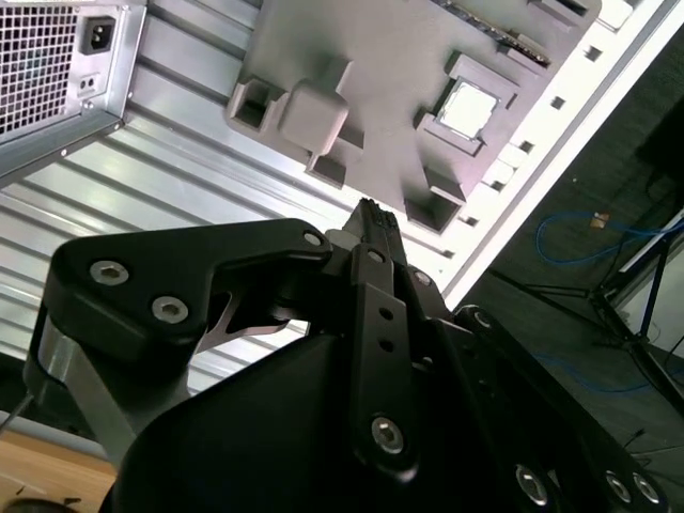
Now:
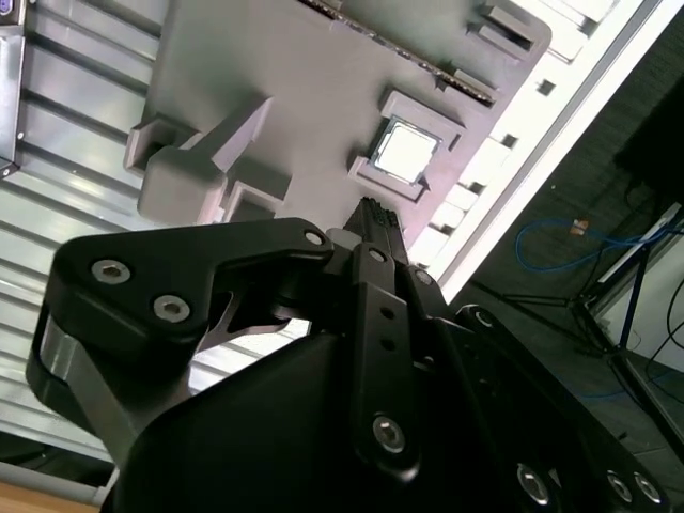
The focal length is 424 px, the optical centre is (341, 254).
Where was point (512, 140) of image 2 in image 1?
[560, 102]
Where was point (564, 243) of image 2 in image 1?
[585, 236]
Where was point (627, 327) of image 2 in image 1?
[647, 319]
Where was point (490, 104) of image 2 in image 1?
[546, 65]
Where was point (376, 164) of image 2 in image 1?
[442, 120]
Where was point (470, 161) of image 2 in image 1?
[522, 122]
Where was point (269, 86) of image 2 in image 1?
[351, 50]
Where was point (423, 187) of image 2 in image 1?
[481, 143]
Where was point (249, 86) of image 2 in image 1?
[334, 50]
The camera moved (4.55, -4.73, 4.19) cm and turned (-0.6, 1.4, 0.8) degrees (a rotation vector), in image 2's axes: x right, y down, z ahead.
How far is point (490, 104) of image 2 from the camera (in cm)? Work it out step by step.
In image 1: (546, 65)
Lens distortion: small
Corrected for the turn = (546, 65) rotated by (0.6, -1.4, -0.8) degrees = (532, 59)
Shift in y = 59 − 104 = -45 px
Pixels from centre = 59 − 254 = -195 px
Depth = (focal length × move down − pixels from centre × move ahead) ÷ shift = (424 × (-4.73) − (-195) × 4.19) ÷ (-45) = (-2005.52 − (-817.05)) ÷ (-45) = -1188.47 ÷ (-45) = 26.4 cm
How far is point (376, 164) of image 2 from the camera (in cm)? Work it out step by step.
In image 1: (442, 120)
Lens distortion: small
Corrected for the turn = (442, 120) rotated by (0.6, -1.4, -0.8) degrees = (430, 115)
Shift in x = 430 − 376 = 54 px
Pixels from centre = 430 − 341 = 89 px
Depth = (focal length × move right − pixels from centre × move ahead) ÷ shift = (424 × 4.55 − 89 × 4.19) ÷ 54 = (1929.2 − 372.91) ÷ 54 = 1556.29 ÷ 54 = 28.8 cm
